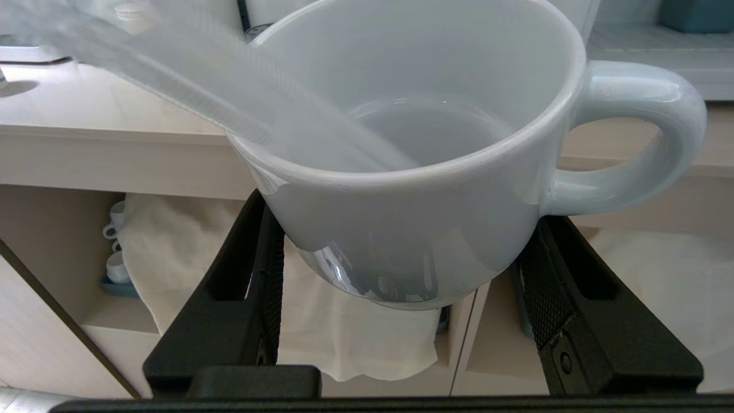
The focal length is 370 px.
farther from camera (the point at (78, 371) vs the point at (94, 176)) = The point at (78, 371).
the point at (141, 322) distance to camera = 81.5 cm.
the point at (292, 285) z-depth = 73.9 cm.
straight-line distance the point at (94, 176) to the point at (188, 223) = 28.0 cm.
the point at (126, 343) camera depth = 83.6 cm.
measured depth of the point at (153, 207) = 80.9 cm.
